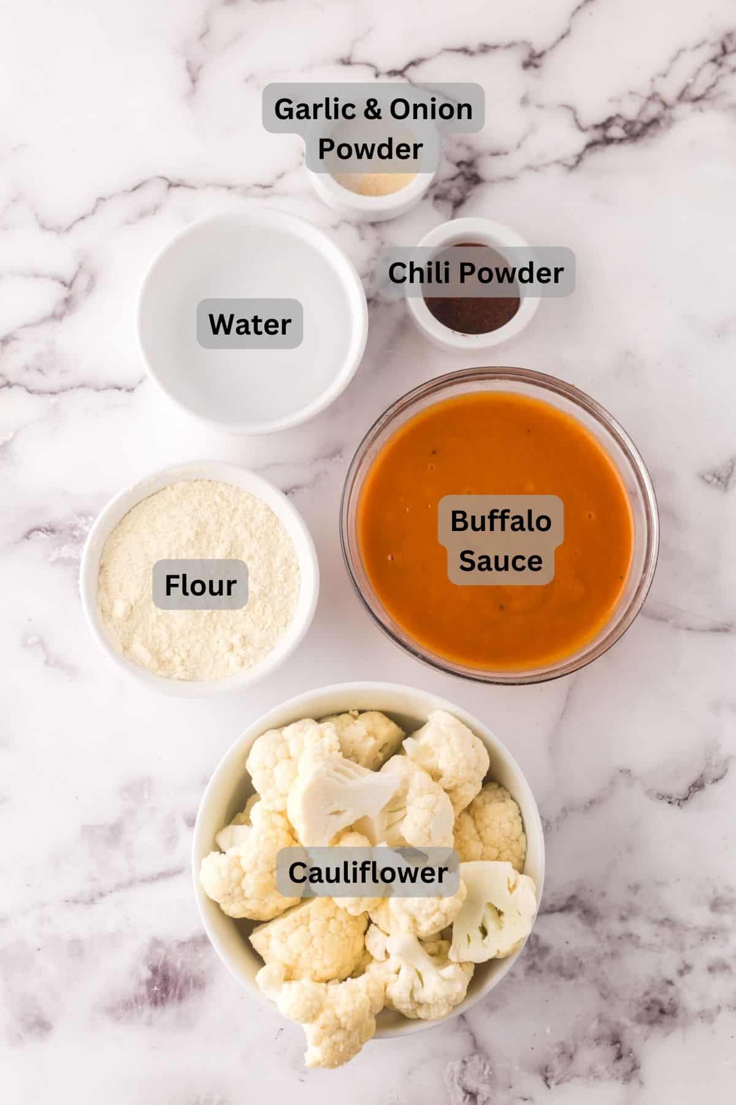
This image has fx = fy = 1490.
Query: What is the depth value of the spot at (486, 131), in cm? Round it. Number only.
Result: 79
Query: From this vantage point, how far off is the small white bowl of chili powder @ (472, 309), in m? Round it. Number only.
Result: 0.75
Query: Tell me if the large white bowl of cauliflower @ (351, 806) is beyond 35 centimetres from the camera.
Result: yes
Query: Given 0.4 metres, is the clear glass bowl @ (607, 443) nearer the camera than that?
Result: no
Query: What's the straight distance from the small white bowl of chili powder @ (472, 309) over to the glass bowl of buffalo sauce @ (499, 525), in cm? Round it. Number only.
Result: 11
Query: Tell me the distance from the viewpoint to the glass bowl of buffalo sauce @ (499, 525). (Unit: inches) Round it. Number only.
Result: 29
